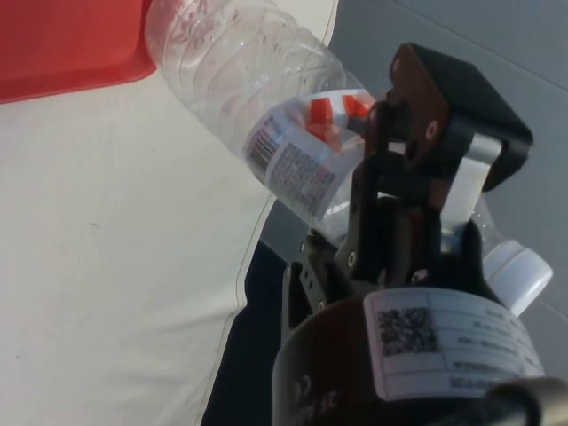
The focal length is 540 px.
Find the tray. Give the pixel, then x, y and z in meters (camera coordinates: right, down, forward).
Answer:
[63,41], at (-0.153, -0.125, 0.375)

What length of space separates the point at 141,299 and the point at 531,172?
809 mm

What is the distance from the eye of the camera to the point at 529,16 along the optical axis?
0.94 m

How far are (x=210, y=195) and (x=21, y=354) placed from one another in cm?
25.2

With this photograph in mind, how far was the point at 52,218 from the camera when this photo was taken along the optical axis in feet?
1.54

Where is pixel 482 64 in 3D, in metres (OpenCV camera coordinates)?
(0.376, -0.303, 1.040)

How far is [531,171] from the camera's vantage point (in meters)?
1.07

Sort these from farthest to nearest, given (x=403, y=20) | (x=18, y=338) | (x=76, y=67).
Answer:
(x=403, y=20) > (x=18, y=338) > (x=76, y=67)

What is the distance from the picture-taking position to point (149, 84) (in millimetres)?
458

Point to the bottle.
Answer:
(240, 71)

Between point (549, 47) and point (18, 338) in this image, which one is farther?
point (549, 47)

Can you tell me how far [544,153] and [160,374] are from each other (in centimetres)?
80.4

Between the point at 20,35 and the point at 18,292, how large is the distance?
0.24m

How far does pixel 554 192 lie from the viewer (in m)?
1.06

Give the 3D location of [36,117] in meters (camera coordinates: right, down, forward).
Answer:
(-0.182, -0.077, 0.399)

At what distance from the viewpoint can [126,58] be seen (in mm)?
421

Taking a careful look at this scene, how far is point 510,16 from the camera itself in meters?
0.96

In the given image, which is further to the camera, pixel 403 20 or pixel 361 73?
pixel 361 73

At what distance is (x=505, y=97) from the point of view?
1.04 meters
